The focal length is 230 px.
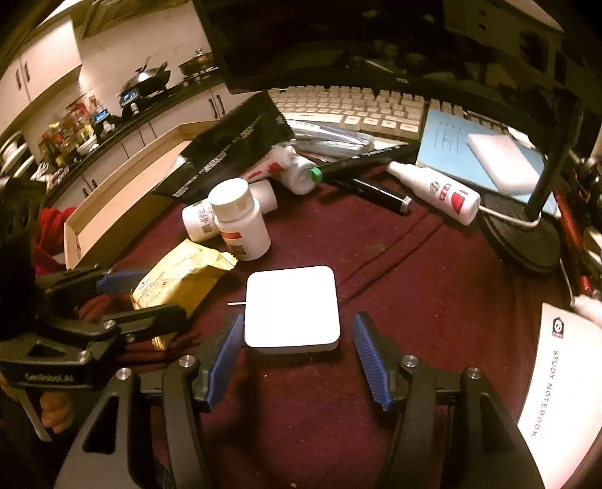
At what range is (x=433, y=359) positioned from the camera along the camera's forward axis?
0.352 feet

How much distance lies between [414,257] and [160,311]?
0.559 feet

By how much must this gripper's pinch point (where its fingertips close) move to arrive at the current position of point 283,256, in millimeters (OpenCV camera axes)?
(-13, -35, 45)

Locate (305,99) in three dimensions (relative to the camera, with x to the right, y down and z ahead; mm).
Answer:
(11, -248, 313)

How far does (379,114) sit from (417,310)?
0.252m

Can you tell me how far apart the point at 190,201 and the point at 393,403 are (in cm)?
20.6

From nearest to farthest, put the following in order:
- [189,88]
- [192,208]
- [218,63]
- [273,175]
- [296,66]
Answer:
[192,208], [273,175], [296,66], [218,63], [189,88]

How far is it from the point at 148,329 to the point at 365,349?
0.112 m

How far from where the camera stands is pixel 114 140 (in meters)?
0.651

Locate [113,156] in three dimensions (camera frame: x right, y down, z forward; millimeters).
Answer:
(-784, -415, 685)

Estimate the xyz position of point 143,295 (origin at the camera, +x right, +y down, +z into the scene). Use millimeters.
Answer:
(-110, 30, 137)

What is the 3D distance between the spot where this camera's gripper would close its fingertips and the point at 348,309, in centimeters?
3.1

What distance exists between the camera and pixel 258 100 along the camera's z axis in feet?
0.460

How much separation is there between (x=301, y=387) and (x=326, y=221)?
0.128 metres

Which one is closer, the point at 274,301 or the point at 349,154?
the point at 274,301

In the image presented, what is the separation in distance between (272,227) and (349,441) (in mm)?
167

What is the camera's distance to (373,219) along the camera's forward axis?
18.2cm

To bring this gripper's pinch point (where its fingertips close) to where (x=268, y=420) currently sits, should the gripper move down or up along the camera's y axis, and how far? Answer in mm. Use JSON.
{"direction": "down", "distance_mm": 55}

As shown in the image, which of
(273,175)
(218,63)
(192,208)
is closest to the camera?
(192,208)

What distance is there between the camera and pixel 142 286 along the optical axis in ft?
0.466

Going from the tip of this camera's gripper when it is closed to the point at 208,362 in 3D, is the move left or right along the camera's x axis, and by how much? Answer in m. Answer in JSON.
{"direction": "left", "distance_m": 0.035}

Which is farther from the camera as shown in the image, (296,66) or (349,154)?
(296,66)

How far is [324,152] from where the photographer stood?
0.228 meters

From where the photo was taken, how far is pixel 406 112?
247 mm

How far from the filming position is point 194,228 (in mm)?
174

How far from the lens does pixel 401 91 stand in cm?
26.8

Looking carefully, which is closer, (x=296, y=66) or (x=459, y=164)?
(x=459, y=164)
